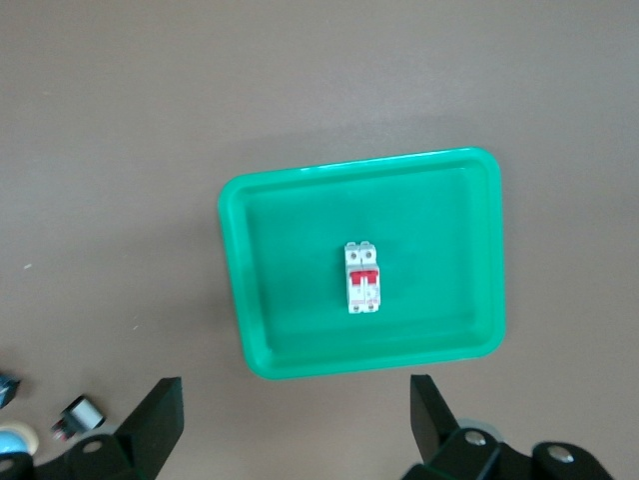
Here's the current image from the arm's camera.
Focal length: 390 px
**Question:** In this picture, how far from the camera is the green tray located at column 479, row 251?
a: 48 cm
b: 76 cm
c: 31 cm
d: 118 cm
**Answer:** a

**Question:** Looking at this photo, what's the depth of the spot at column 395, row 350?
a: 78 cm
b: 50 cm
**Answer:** b

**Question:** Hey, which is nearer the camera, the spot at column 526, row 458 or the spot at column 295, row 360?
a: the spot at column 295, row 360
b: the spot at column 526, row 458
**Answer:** b

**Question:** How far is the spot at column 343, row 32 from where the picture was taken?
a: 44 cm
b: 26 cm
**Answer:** a

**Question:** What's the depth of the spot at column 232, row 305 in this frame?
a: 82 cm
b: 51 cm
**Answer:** b

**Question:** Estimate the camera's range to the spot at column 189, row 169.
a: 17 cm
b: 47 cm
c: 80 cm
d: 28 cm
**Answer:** b

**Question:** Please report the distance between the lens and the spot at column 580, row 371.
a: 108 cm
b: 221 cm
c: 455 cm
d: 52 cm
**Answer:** d

